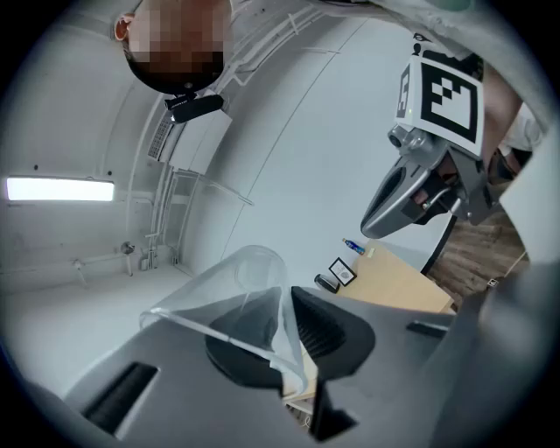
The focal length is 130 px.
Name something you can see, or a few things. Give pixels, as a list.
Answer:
- cup (234, 284)

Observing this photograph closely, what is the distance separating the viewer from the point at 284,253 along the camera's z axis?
138.1cm

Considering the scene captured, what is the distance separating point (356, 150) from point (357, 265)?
104.5 centimetres

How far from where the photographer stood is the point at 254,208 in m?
1.51

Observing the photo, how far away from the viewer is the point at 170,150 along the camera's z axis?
110.4 cm

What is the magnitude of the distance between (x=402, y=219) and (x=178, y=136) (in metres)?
1.88

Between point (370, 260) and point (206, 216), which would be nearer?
point (370, 260)

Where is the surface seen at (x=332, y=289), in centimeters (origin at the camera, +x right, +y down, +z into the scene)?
(44.3, 56.3, 102.8)

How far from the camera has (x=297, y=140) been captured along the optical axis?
4.180 ft

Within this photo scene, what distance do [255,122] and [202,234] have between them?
1751mm

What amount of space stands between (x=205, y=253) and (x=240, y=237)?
2.547 feet

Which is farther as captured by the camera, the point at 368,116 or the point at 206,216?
the point at 206,216

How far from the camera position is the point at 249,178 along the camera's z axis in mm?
1509

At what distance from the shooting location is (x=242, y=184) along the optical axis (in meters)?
1.55

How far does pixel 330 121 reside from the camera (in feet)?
3.70

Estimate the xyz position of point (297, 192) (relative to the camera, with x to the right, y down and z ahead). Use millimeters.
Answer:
(159, -313, 1307)

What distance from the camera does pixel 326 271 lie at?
1.21 meters

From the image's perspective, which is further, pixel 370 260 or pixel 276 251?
pixel 276 251
